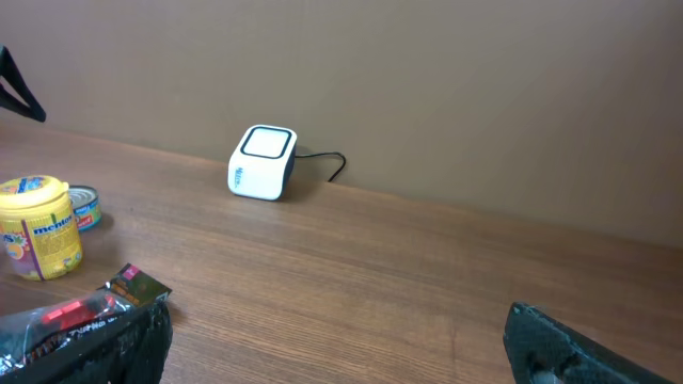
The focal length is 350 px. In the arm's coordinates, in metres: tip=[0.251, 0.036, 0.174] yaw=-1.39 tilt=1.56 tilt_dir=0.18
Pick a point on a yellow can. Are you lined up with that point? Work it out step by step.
Yellow can: at (38, 230)
Where the gripper would land if it went straight down: below the image
Error right in the image ≈ -0.266 m
Error up in the image ≈ 0.199 m
Image right, in the arm's axes = (cos(yaw), sin(yaw)) = (cos(-1.39), sin(-1.39)) = (0.180, -0.984)
Image up, in the arm's axes = (-sin(yaw), cos(yaw)) = (0.984, 0.180)
Move = error right · image right + error up · image up = -0.266 · (0.180, -0.984) + 0.199 · (0.984, 0.180) = (0.148, 0.298) m
Goal = tip + move = (0.251, 0.036) + (0.148, 0.298) = (0.399, 0.334) m
Distance to move = √(0.148² + 0.298²) = 0.333 m
Lined up (within 0.02 m)? 0.333 ≥ 0.02, so no
